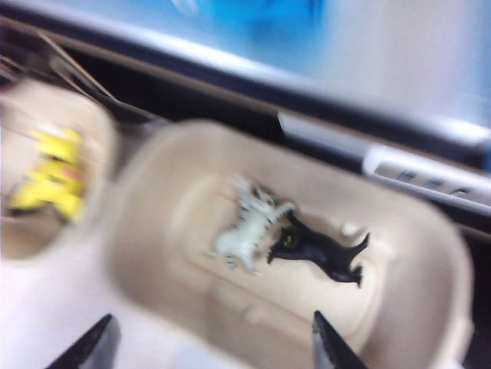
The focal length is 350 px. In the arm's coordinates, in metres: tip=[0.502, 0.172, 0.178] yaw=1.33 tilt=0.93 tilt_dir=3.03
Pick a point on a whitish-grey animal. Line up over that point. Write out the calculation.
Whitish-grey animal: pixel (247, 227)
Going straight down, the gripper lands at: (272, 320)
Gap right in the image ≈ -0.016 m
Gap up in the image ≈ 0.057 m
Image right, in the arm's axes = (cos(yaw), sin(yaw)) = (cos(1.33), sin(1.33)) = (0.238, 0.971)
Image up, in the arm's axes = (-sin(yaw), cos(yaw)) = (-0.971, 0.238)
Move = gap right × image right + gap up × image up = -0.016 × (0.238, 0.971) + 0.057 × (-0.971, 0.238) = (-0.059, -0.002) m
Target = tip + move = (0.502, 0.172) + (-0.059, -0.002) = (0.443, 0.170) m
Length of the move = √((-0.059)² + (-0.002)²) = 0.059 m
Lined up before the move (within 0.02 m)? 0.059 ≥ 0.02, so no
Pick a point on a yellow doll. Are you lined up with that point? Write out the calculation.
Yellow doll: pixel (50, 178)
Going straight down, the gripper lands at: (272, 320)
Gap right in the image ≈ -0.152 m
Gap up in the image ≈ 0.087 m
Image right, in the arm's axes = (cos(yaw), sin(yaw)) = (cos(1.33), sin(1.33)) = (0.238, 0.971)
Image up, in the arm's axes = (-sin(yaw), cos(yaw)) = (-0.971, 0.238)
Move = gap right × image right + gap up × image up = -0.152 × (0.238, 0.971) + 0.087 × (-0.971, 0.238) = (-0.121, -0.127) m
Target = tip + move = (0.502, 0.172) + (-0.121, -0.127) = (0.381, 0.045) m
Length of the move = √((-0.121)² + (-0.127)²) = 0.175 m
Lined up (within 0.02 m)? 0.175 ≥ 0.02, so no
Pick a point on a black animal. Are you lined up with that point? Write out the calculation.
Black animal: pixel (317, 247)
Going straight down, the gripper lands at: (272, 320)
Gap right in the image ≈ 0.030 m
Gap up in the image ≈ 0.041 m
Image right, in the arm's axes = (cos(yaw), sin(yaw)) = (cos(1.33), sin(1.33)) = (0.238, 0.971)
Image up, in the arm's axes = (-sin(yaw), cos(yaw)) = (-0.971, 0.238)
Move = gap right × image right + gap up × image up = 0.030 × (0.238, 0.971) + 0.041 × (-0.971, 0.238) = (-0.033, 0.039) m
Target = tip + move = (0.502, 0.172) + (-0.033, 0.039) = (0.469, 0.211) m
Length of the move = √((-0.033)² + 0.039²) = 0.051 m
Lined up (within 0.02 m)? 0.051 ≥ 0.02, so no
